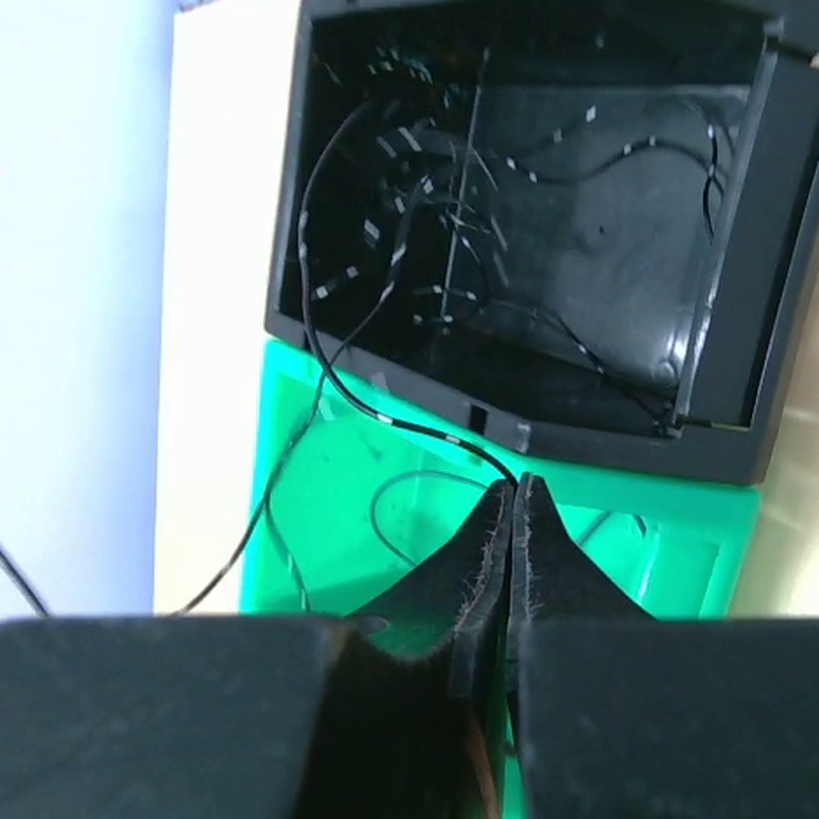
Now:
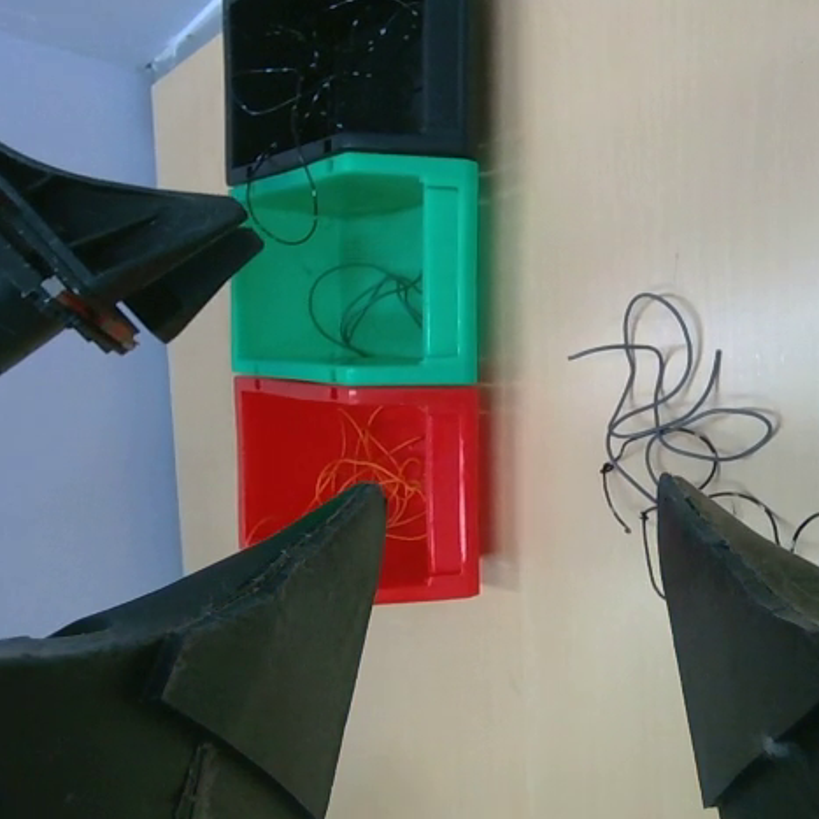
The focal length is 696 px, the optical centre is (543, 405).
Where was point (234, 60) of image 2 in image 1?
[305, 119]
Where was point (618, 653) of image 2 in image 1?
out of view
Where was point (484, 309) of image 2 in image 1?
hidden
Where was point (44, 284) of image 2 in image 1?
out of view
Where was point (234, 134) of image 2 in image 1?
[288, 251]
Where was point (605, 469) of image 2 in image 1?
out of view
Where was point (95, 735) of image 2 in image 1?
on the gripper
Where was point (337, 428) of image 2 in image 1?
hidden
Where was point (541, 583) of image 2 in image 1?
out of view
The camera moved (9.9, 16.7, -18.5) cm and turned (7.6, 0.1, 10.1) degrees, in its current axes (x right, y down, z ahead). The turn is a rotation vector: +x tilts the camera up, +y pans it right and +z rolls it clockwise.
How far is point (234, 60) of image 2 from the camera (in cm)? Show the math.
In image 1: (305, 119)
Lens distortion: small
With the camera's turn undone = (305, 119) rotated by (-7.6, -0.1, -10.1) degrees = (276, 265)
Parallax in y = 265 − 60 = 205 px
Pixels from centre = 265 − 405 = -140 px
Depth = (focal length × move down − pixels from centre × move ahead) / parallax = (696 × 16.7 − (-140) × (-18.5)) / 205 = (11623.2 − 2590) / 205 = 9033.2 / 205 = 44.1 cm
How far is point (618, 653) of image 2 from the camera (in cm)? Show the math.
In image 1: out of view, so can't triangulate
Estimated depth ≈ 35.9 cm
